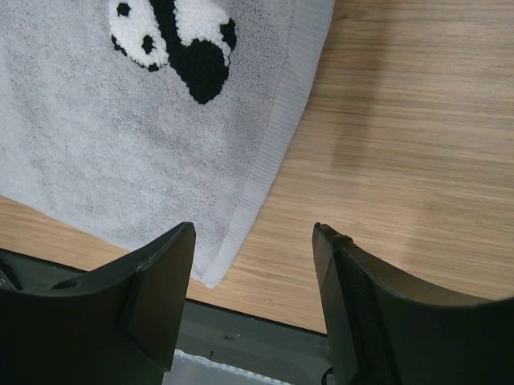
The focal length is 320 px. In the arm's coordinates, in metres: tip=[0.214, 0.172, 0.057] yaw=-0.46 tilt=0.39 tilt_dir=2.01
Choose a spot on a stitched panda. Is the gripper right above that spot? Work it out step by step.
Stitched panda: pixel (195, 30)
Spot straight below the gripper: (278, 176)
Gap right in the image: about -0.044 m
Gap up in the image: about 0.077 m
Image right, in the arm's axes = (cos(yaw), sin(yaw)) = (cos(-0.46), sin(-0.46)) = (0.896, -0.444)
Image up, in the arm's axes = (-sin(yaw), cos(yaw)) = (0.444, 0.896)
Move = gap right * image right + gap up * image up = -0.044 * (0.896, -0.444) + 0.077 * (0.444, 0.896) = (-0.005, 0.089) m
Target = tip + move = (0.214, 0.172) + (-0.005, 0.089) = (0.209, 0.261) m
Length of the move = sqrt((-0.005)^2 + 0.089^2) = 0.089 m
Lined up (within 0.02 m)? 0.089 >= 0.02, so no
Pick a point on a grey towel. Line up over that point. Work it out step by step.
Grey towel: pixel (111, 150)
Spot straight below the gripper: (278, 176)
Gap right in the image: about -0.118 m
Gap up in the image: about -0.001 m
Image right, in the arm's axes = (cos(yaw), sin(yaw)) = (cos(-0.46), sin(-0.46)) = (0.896, -0.444)
Image up, in the arm's axes = (-sin(yaw), cos(yaw)) = (0.444, 0.896)
Move = gap right * image right + gap up * image up = -0.118 * (0.896, -0.444) + (-0.001) * (0.444, 0.896) = (-0.106, 0.051) m
Target = tip + move = (0.214, 0.172) + (-0.106, 0.051) = (0.108, 0.223) m
Length of the move = sqrt((-0.106)^2 + 0.051^2) = 0.118 m
Lined up before moving (within 0.02 m)? 0.118 >= 0.02, so no
